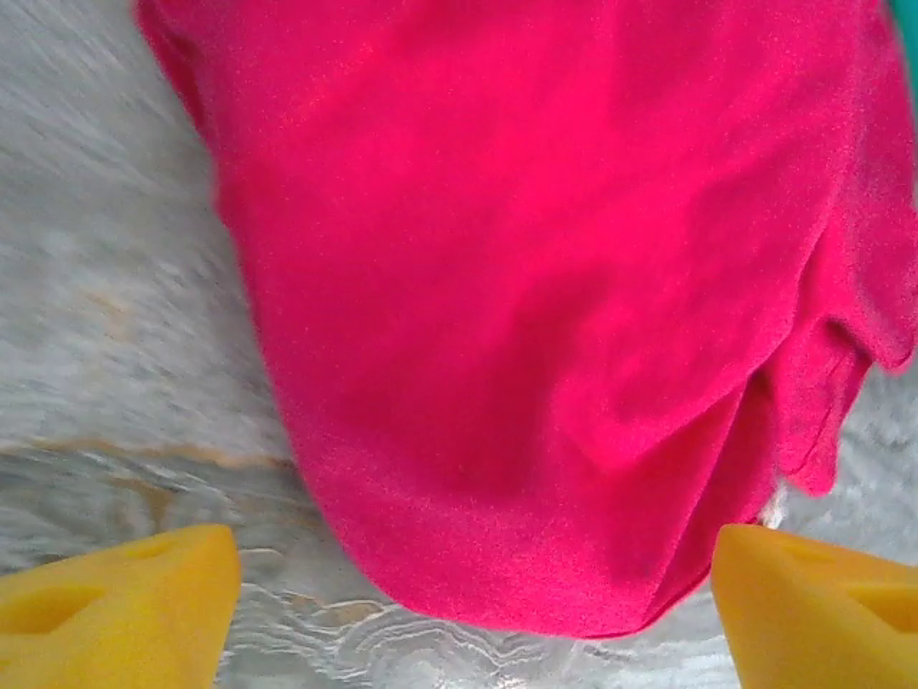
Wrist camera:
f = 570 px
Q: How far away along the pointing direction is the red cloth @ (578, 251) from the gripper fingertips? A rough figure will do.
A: 7 centimetres along the approach axis.
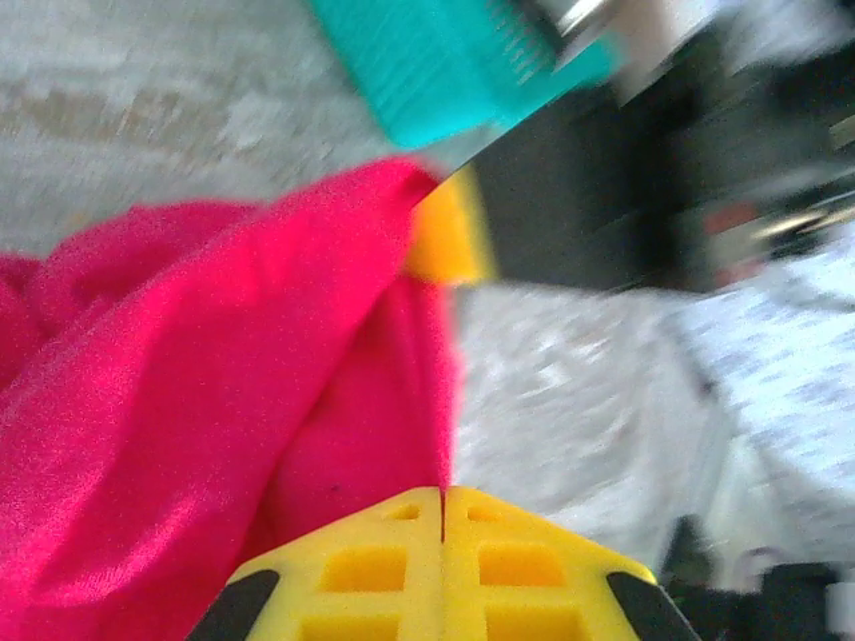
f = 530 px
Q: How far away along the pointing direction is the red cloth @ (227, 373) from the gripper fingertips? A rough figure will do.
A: 8 centimetres along the approach axis.
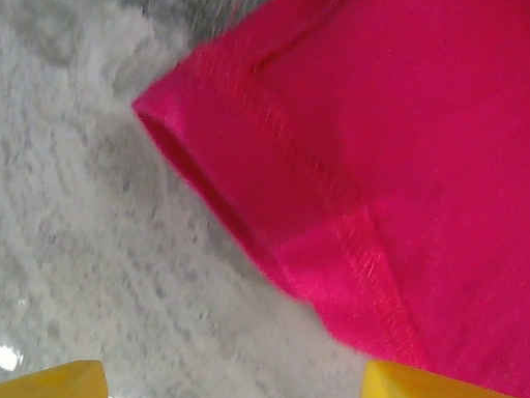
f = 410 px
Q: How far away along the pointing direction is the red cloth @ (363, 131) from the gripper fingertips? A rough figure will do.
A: 6 centimetres along the approach axis.
